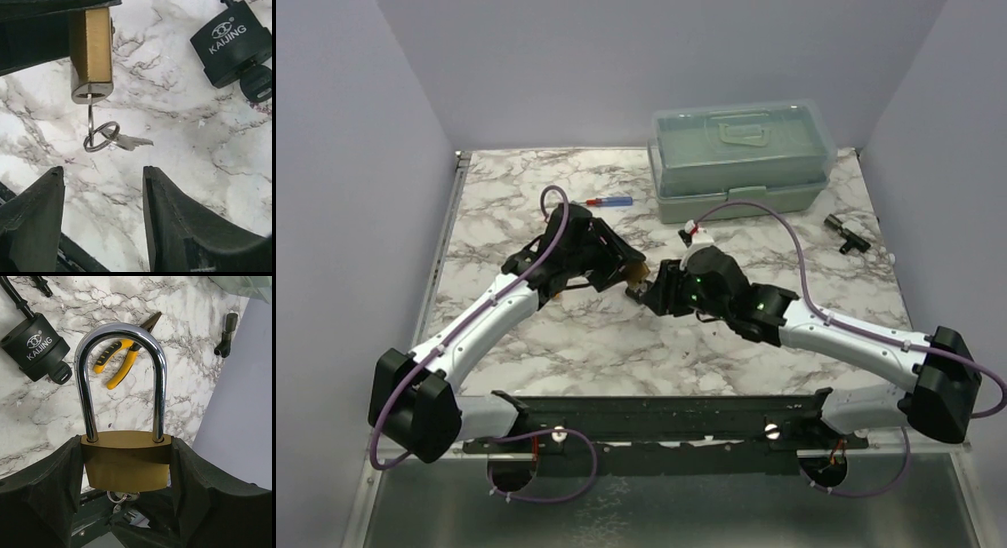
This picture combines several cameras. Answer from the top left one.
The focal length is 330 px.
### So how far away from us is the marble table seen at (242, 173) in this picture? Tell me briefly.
In camera coordinates, the marble table seen at (242, 173) has a depth of 28.2 centimeters.

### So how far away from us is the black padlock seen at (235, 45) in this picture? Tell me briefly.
In camera coordinates, the black padlock seen at (235, 45) has a depth of 26.0 centimeters.

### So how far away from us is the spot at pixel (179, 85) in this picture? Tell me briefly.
In camera coordinates, the spot at pixel (179, 85) has a depth of 31.0 centimeters.

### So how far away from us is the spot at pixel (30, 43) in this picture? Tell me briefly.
In camera coordinates, the spot at pixel (30, 43) has a depth of 16.2 centimeters.

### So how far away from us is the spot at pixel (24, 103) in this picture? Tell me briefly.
In camera coordinates, the spot at pixel (24, 103) has a depth of 40.2 centimeters.

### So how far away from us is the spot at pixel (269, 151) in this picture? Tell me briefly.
In camera coordinates, the spot at pixel (269, 151) has a depth of 27.3 centimeters.

